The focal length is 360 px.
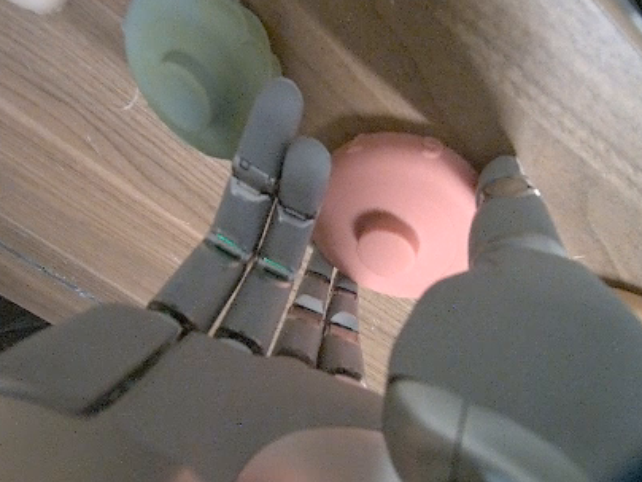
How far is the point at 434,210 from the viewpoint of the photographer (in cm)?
12.9

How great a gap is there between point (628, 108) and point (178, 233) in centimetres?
24.2

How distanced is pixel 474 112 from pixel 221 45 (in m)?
0.09

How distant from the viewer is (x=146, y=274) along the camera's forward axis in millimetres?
317

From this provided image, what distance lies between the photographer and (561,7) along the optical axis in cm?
10.2

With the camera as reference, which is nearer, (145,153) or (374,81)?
(374,81)

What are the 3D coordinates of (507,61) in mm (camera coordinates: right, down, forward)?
(58, -51, 115)

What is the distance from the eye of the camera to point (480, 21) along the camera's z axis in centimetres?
11.1

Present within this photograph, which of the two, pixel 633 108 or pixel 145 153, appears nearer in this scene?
pixel 633 108

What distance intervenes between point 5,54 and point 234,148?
0.15 m

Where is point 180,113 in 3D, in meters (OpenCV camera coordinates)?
(-0.055, -0.045, 0.143)

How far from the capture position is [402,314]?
22.1 centimetres

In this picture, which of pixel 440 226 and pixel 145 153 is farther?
pixel 145 153

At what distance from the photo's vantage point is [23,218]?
1.088ft

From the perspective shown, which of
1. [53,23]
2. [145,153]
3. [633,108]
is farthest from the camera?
[145,153]

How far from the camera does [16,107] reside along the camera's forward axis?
0.22 m

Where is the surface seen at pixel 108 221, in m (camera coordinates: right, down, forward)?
(-0.164, -0.013, 0.278)

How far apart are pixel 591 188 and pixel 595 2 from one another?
5.7 centimetres

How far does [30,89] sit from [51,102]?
0.01 meters

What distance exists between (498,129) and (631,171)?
0.149 ft

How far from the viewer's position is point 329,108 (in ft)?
0.48

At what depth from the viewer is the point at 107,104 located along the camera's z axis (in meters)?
0.19

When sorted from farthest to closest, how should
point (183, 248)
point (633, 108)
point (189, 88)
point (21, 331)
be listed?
point (21, 331) → point (183, 248) → point (189, 88) → point (633, 108)
